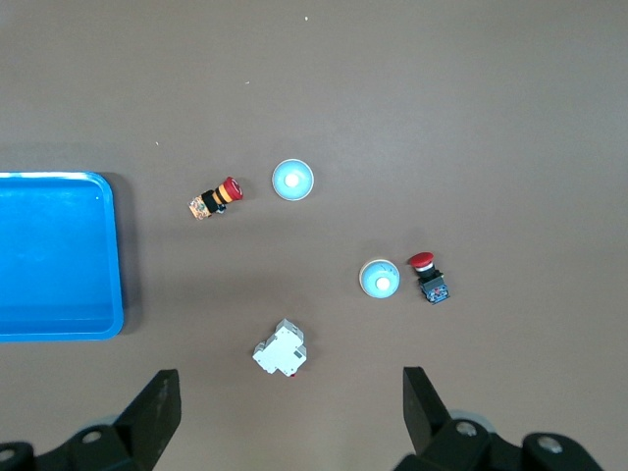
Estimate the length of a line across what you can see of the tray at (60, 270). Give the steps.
True size ≈ 25.8 cm
Edge pixels: (58, 172), (62, 339)
Size in the image = √((62 − 58)² + (339 − 172)²) = 167 px
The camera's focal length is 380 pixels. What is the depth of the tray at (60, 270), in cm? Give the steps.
Depth = focal length × true size / size in the image = 380 × 25.8 / 167 = 58.7 cm
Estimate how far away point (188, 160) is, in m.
0.59
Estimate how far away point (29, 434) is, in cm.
64.9
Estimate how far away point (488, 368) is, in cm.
65.0
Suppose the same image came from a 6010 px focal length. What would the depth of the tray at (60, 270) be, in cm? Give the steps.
Depth = focal length × true size / size in the image = 6010 × 25.8 / 167 = 928.5 cm
